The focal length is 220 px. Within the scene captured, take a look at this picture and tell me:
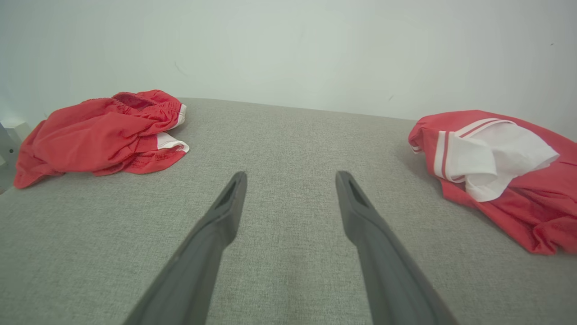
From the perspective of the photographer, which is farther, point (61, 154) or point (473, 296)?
point (61, 154)

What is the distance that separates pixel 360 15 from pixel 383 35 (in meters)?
0.08

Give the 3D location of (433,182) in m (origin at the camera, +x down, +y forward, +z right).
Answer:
(0.014, 0.281, 0.188)

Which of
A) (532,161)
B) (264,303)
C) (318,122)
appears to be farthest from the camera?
(318,122)

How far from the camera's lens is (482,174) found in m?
0.24

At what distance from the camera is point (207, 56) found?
58.2cm

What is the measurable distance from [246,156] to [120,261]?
0.569ft

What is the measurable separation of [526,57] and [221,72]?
83.2 cm

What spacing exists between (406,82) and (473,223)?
0.50m

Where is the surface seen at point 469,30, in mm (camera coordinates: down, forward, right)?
(-357, 525, 454)

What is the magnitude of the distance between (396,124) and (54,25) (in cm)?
90.6

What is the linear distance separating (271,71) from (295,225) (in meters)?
0.51

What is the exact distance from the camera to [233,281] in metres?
0.18

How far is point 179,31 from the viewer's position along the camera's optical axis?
1.803 feet

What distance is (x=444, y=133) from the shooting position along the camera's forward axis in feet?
0.84

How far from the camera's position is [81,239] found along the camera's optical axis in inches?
7.48

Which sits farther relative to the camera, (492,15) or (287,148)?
(492,15)

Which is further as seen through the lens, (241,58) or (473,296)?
(241,58)

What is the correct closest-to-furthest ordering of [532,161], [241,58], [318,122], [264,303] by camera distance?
[264,303], [532,161], [318,122], [241,58]

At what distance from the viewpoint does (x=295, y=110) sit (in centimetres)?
44.6

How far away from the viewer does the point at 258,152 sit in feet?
0.99

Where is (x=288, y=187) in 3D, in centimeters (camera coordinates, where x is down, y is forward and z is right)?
(1.8, 25.4, -0.1)

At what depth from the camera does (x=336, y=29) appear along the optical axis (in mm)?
540
